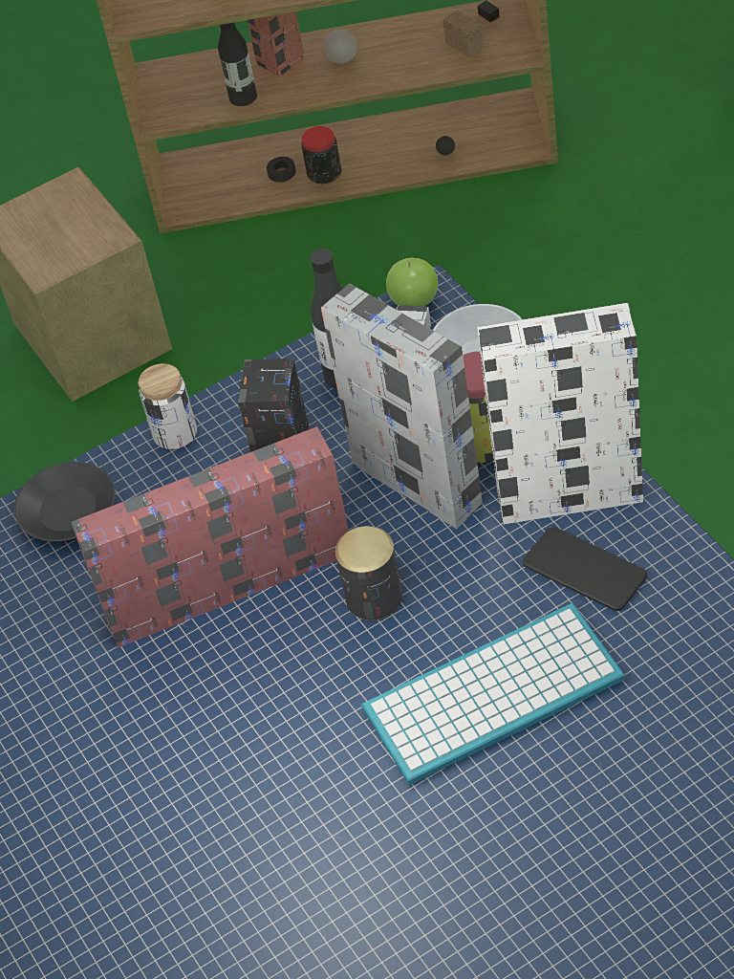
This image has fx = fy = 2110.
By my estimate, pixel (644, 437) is 4.1 meters from the camera.
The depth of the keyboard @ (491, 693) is 2.6 meters.
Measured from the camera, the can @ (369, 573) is 2.6 meters away.
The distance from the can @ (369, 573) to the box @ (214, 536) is 0.2 meters.
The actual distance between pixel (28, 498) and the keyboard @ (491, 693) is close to 0.7 meters.
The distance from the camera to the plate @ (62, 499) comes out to 2.9 meters.
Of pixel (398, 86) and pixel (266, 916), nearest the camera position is pixel (266, 916).
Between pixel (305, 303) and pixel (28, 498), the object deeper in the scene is pixel (305, 303).
